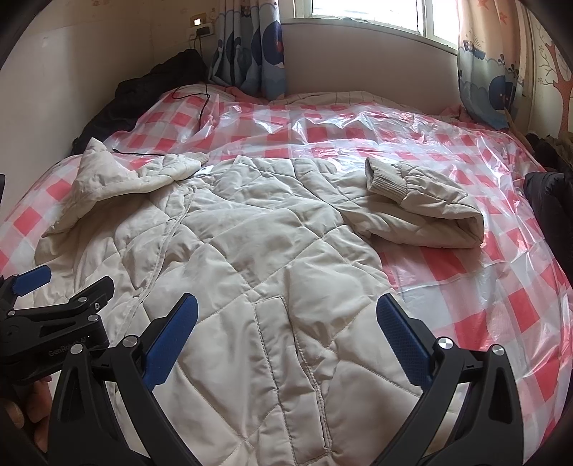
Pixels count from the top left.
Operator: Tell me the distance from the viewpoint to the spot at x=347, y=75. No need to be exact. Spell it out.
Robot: Seventy-eight centimetres
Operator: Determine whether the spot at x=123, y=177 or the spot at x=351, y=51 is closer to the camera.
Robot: The spot at x=123, y=177
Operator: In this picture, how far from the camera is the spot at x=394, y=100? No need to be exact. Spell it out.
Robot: Eighty-two centimetres
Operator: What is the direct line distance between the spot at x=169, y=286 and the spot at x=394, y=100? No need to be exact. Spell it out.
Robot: One hundred thirteen centimetres
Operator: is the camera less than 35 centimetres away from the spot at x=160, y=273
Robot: Yes
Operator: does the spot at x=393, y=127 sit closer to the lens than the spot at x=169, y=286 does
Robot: No
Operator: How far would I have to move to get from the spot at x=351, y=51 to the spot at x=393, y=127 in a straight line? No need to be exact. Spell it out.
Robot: Fifty centimetres
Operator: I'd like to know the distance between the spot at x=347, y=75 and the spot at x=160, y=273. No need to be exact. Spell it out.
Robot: One hundred four centimetres
